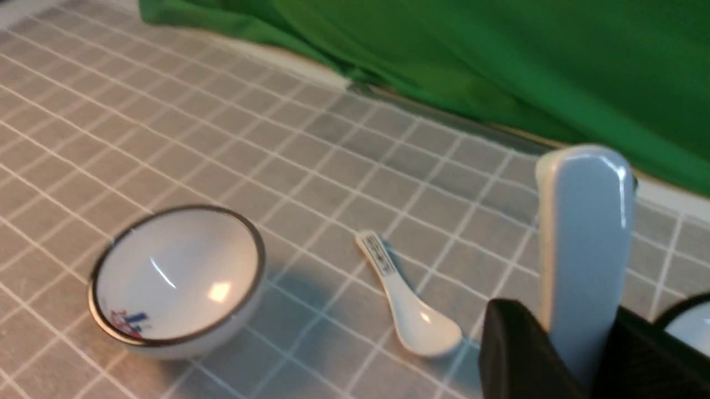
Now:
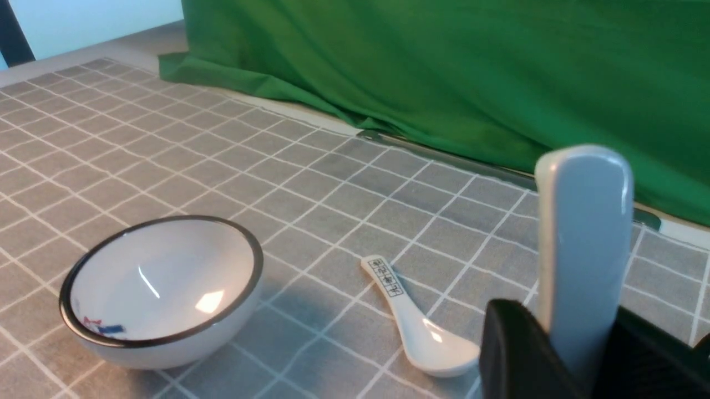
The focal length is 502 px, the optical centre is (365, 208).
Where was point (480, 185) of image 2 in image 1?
[467, 147]
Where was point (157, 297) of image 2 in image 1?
[174, 287]
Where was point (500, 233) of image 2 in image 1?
[485, 202]
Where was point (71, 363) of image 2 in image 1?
[104, 348]
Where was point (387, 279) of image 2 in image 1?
[380, 258]
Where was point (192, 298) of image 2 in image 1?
[205, 288]
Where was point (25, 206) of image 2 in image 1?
[34, 184]
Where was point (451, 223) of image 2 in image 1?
[438, 191]
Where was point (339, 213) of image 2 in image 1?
[333, 182]
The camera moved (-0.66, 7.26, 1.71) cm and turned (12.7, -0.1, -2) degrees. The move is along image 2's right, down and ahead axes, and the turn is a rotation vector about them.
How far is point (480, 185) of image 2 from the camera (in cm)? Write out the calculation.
Same point in image 1: (467, 147)
Lens distortion: small
With the camera's turn undone = (467, 147) rotated by (-12.7, 0.1, 2) degrees = (468, 262)
Parallax in y = 262 − 185 = 77 px
Pixels from centre = 262 − 208 = 54 px
Depth = (focal length × move down − pixels from centre × move ahead) ÷ parallax = (502 × 7.26 − 54 × 1.71) ÷ 77 = (3644.52 − 92.34) ÷ 77 = 3552.18 ÷ 77 = 46.1 cm
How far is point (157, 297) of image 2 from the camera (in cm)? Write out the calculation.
Same point in image 1: (174, 287)
Lens distortion: small
With the camera's turn undone = (174, 287) rotated by (-12.7, 0.1, 2) degrees = (159, 400)
Parallax in y = 400 − 297 = 103 px
Pixels from centre = 400 − 208 = 192 px
Depth = (focal length × move down − pixels from centre × move ahead) ÷ parallax = (502 × 7.26 − 192 × 1.71) ÷ 103 = (3644.52 − 328.32) ÷ 103 = 3316.2 ÷ 103 = 32.2 cm
